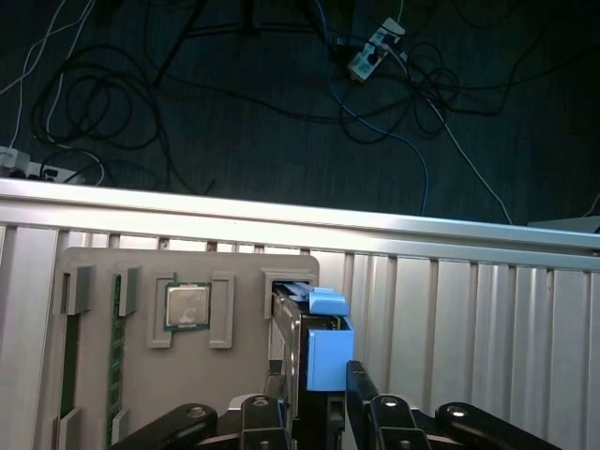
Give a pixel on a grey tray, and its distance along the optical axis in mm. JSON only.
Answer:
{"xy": [112, 375], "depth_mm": 272}

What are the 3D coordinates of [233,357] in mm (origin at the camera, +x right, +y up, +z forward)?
(-54, -104, 301)

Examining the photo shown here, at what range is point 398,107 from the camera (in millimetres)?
1225

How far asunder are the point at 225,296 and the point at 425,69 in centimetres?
121.1

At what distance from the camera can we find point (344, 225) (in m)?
0.331

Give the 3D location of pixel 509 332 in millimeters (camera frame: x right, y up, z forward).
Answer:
(196, -96, 345)

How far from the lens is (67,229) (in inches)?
11.88

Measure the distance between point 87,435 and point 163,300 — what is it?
0.388ft

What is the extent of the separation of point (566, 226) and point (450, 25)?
763mm

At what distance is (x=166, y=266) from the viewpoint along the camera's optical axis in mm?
299

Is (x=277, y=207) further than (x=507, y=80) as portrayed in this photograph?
No

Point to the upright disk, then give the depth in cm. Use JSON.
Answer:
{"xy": [327, 360], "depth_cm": 15.5}

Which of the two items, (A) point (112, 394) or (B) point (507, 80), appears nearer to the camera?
(A) point (112, 394)

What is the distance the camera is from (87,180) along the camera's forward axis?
3.613ft

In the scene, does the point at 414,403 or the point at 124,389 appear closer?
the point at 124,389

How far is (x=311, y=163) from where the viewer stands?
1.180m

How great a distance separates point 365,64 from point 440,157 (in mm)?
394

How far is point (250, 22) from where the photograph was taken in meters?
1.156

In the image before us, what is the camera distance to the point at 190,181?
44.53 inches
